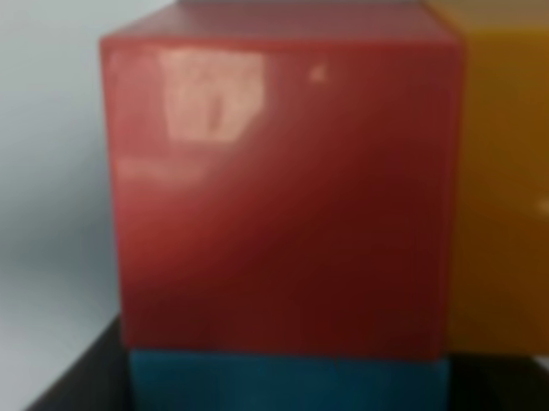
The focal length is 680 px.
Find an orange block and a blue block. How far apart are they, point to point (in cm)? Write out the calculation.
Orange block: at (527, 179), depth: about 8.0 cm
Blue block: at (288, 384), depth: about 8.8 cm
Offset across the image: about 3.9 cm
Depth offset = 8.8 - 8.0 = 0.8 cm
Distance = sqrt(offset across the image^2 + depth offset^2) = sqrt(3.9^2 + 0.8^2) = 4.0 cm
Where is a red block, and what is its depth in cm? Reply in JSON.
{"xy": [282, 210], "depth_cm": 8.1}
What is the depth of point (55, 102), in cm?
11.7
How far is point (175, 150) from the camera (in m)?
0.079
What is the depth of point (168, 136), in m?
0.079
